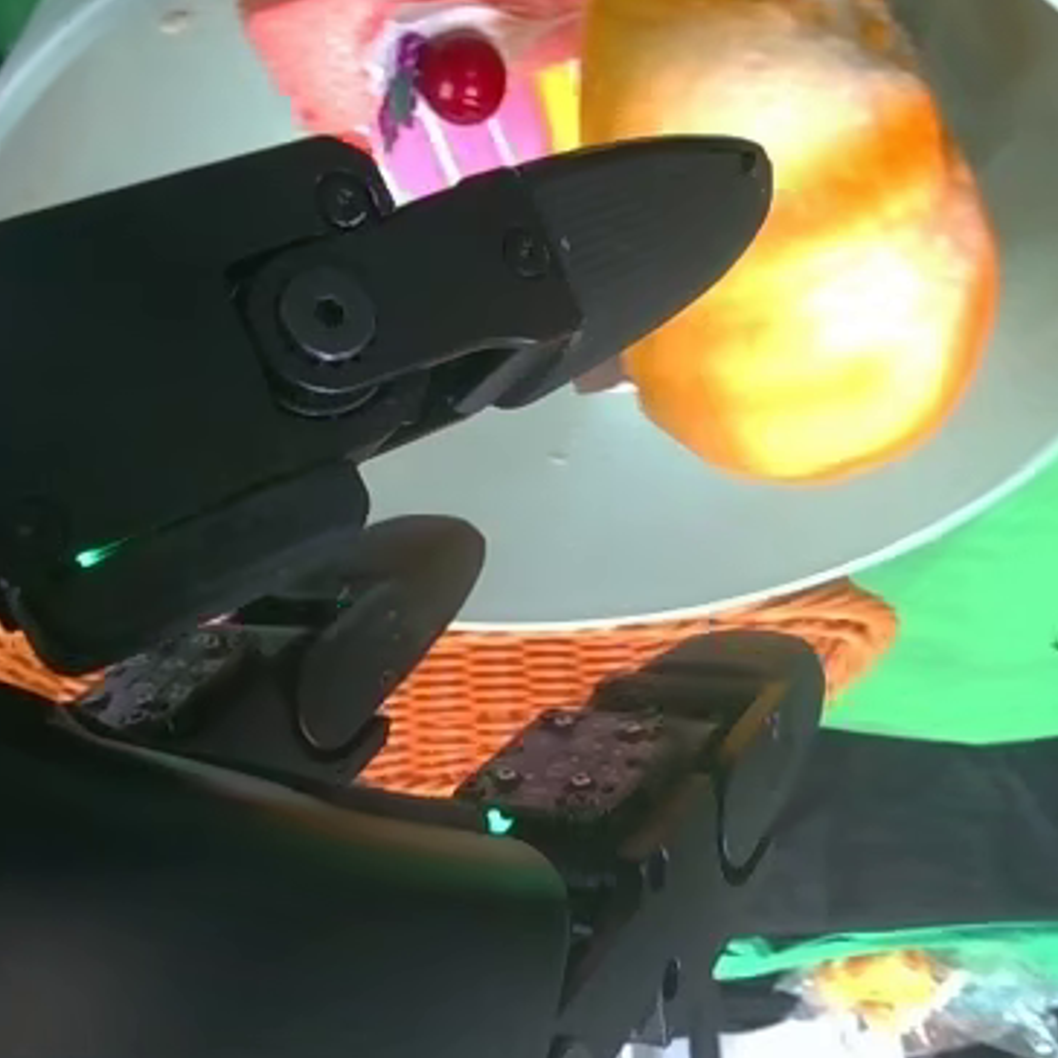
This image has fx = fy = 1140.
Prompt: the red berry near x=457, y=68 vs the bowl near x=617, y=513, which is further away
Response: bowl

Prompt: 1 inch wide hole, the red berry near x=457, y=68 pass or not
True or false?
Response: True

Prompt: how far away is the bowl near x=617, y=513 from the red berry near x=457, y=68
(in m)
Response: 0.15

